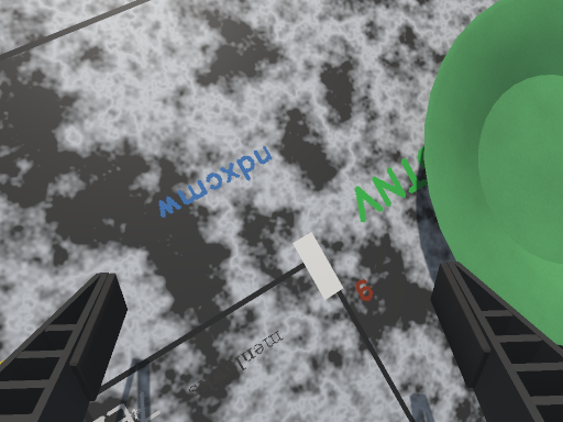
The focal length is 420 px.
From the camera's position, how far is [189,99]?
0.161m

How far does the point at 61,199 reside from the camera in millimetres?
149

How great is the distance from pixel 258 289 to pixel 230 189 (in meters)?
0.040

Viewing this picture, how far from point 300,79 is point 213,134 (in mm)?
43

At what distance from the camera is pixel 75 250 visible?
148 millimetres

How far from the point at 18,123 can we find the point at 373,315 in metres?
0.150

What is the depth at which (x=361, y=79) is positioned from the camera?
17.7cm

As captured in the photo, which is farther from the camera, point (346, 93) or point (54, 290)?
point (346, 93)

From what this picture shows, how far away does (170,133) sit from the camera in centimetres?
15.9

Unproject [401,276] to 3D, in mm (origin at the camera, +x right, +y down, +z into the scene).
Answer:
(49, 27, 172)

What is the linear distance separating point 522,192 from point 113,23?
18.1cm

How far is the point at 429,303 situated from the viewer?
17.3 cm

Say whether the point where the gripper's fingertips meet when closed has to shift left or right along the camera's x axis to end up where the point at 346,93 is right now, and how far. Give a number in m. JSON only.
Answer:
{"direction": "right", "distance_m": 0.028}

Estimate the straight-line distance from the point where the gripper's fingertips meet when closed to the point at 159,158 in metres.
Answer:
0.068

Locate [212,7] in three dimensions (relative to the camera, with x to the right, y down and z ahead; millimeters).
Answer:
(-27, -81, 167)

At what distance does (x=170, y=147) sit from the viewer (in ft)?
0.519

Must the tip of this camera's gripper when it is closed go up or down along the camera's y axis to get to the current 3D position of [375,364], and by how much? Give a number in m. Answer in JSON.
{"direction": "down", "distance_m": 0.038}

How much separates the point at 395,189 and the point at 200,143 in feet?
0.267

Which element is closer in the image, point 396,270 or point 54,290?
point 54,290

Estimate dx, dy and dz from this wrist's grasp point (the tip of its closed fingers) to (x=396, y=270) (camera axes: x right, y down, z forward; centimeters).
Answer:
(4.8, 0.2, 4.5)

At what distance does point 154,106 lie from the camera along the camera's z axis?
0.158m

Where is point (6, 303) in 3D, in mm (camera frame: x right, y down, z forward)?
(-93, 31, 142)

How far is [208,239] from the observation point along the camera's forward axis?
6.21 inches

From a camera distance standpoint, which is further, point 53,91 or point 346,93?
point 346,93

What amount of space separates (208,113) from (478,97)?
0.370ft
